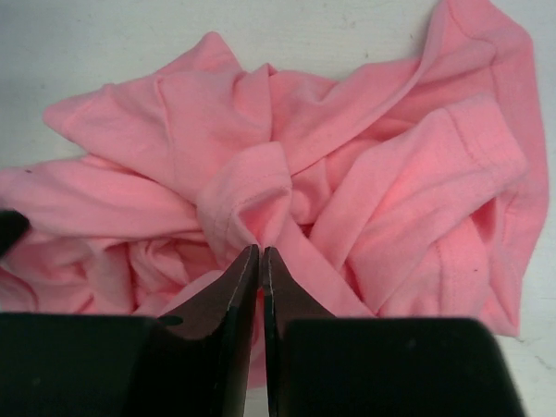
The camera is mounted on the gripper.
Q: How far from the spot at pixel (252, 182) is the spot at pixel (21, 151)? [inches] Round it.
A: 8in.
Q: How far from the spot at pixel (350, 86) is the spot at pixel (30, 18)? [inches] Round it.
A: 9in.
Q: How far from the spot at pixel (117, 167) is the spot at pixel (208, 120)? [inches] Round it.
A: 2in.
Q: Work out how far the spot at pixel (154, 100) is from the camera's viewpoint. [inches] Round it.
A: 7in.
Q: depth of the spot at pixel (30, 18) relative to the spot at pixel (208, 120), how much more
[inches] Round it.
A: 3in.
Q: whether the spot at pixel (252, 182) is farther from the viewer than the spot at pixel (21, 151)
A: No.
